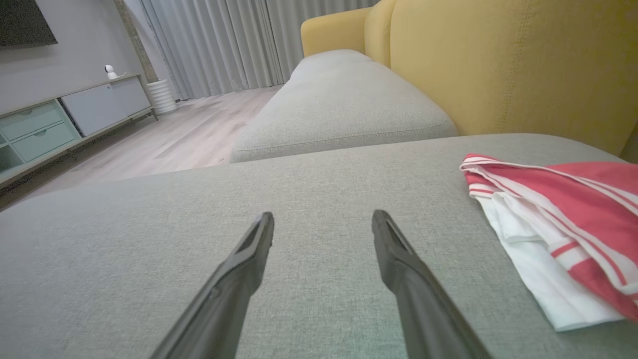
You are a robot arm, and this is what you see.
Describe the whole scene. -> The view looks across a grey upholstered seat with a yellow backrest, with two dark gripper fingers in the foreground. A folded cloth lies at the right. In the background are a low cabinet, a pale wood-look floor and grey curtains.
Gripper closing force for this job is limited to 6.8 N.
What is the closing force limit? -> 6.8 N
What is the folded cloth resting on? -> The folded cloth is resting on a grey sofa cushion.
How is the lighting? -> Soft, even indoor light
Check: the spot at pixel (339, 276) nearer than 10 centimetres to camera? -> No
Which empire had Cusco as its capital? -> Cusco was the capital of the Inca Empire.
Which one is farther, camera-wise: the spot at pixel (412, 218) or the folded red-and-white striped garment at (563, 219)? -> The spot at pixel (412, 218)
